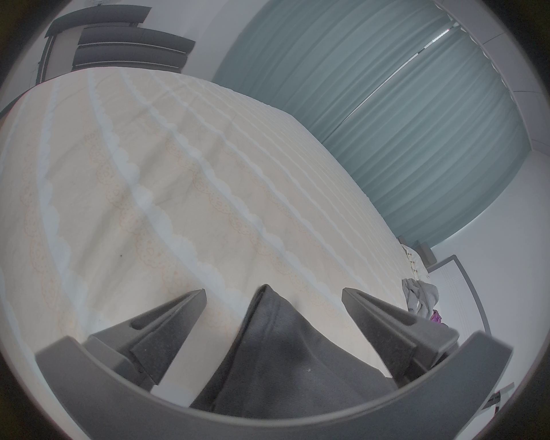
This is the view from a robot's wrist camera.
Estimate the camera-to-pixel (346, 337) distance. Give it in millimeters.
143 millimeters
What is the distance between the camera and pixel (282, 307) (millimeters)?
118 millimeters
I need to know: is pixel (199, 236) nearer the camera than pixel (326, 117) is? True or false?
true
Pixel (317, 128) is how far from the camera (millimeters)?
1240 millimeters
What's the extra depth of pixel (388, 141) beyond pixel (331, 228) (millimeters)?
757 millimeters
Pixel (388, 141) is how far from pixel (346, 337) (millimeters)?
1548 millimeters
